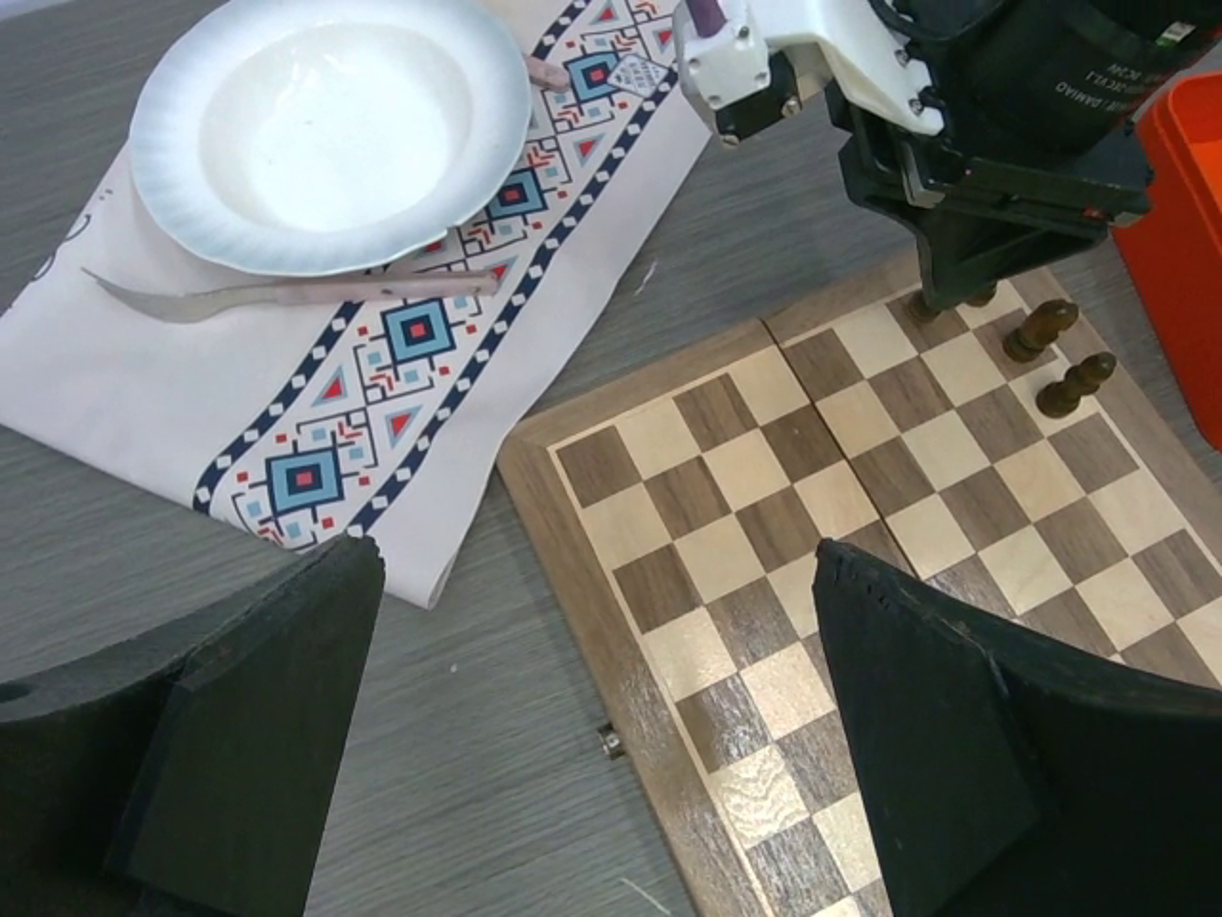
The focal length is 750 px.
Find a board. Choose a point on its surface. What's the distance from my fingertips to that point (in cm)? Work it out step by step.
Where the fingertips would meet: pixel (595, 554), depth ≈ 14.9 cm
Board: pixel (680, 491), depth ≈ 33.6 cm
Forward = object depth - fingertip depth = 33.6 - 14.9 = 18.7 cm
Right of the fingertips ≈ 3.4 cm
Down from the fingertips ≈ -0.5 cm
Distance = sqrt(forward^2 + right^2 + down^2) = sqrt(18.7^2 + 3.4^2 + (-0.5)^2) = 19.0 cm
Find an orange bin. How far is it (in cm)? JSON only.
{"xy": [1173, 249], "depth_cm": 36.4}
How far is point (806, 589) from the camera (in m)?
0.320
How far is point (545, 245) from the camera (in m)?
0.401
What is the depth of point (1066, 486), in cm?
33.2
